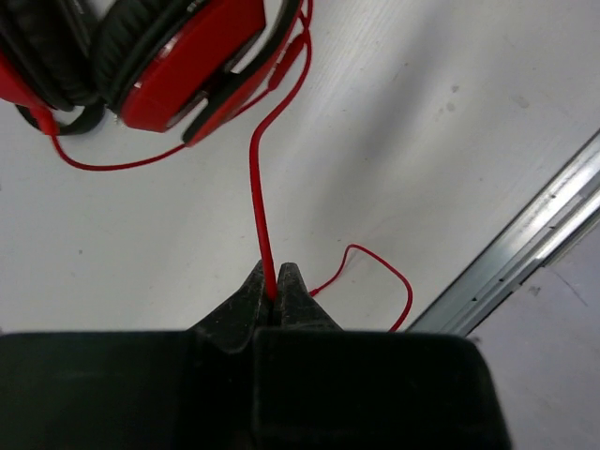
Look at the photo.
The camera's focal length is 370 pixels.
Prompt: how far between the spot at pixel column 575, row 104 and the metal rail @ column 525, row 253
(in centimetres)
Response: 12.4 cm

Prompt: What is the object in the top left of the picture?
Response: It is a pair of red and black headphones.

Prompt: From where this photo was taken, how far away is the metal rail @ column 525, row 253 in centimetres?
Response: 31.5 cm

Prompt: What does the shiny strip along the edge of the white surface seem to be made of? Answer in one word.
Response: Metal

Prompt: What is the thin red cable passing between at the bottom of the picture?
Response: The red cable passes between the dark jaws of the gripper.

Prompt: Looking at this photo, is the spot at pixel column 369, row 37 or the spot at pixel column 196, row 148 farther from where the picture was taken?
Response: The spot at pixel column 196, row 148

